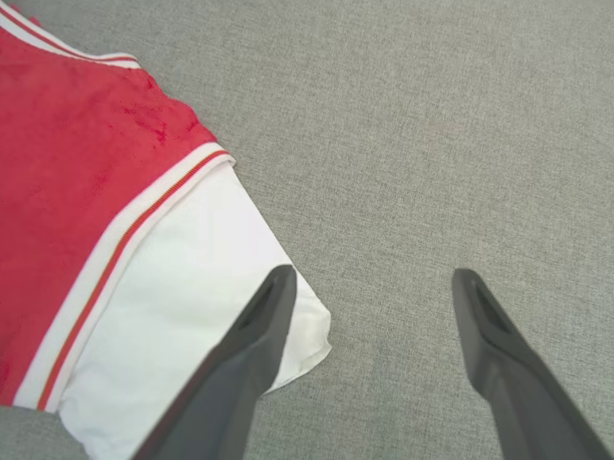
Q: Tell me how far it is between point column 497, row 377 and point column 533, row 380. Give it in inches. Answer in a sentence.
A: Taking depth into account, point column 497, row 377 and point column 533, row 380 are 0.3 inches apart.
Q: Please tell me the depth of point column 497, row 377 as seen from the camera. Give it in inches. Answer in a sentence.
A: Seen from the camera, point column 497, row 377 lies at a depth of 2.9 inches.
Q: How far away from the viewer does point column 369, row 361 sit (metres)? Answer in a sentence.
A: From where the picture was taken, point column 369, row 361 is about 0.200 metres away.
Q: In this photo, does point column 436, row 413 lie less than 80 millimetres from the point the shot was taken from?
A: No.
